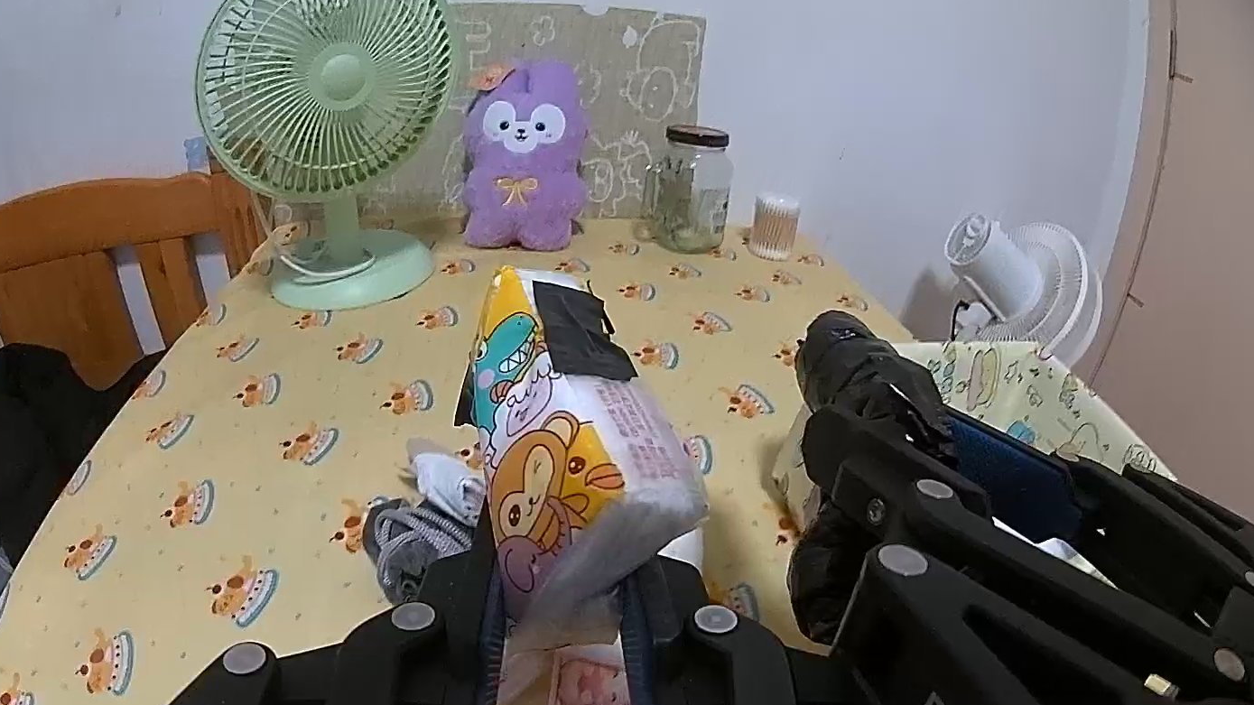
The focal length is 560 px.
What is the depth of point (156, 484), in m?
0.279
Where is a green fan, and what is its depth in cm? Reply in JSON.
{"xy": [327, 60], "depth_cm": 33.1}
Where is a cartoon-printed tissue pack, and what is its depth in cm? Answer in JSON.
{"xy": [593, 484], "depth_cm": 7.9}
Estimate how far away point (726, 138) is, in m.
0.556
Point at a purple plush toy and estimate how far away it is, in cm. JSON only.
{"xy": [523, 125], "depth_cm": 55.8}
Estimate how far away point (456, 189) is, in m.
0.670
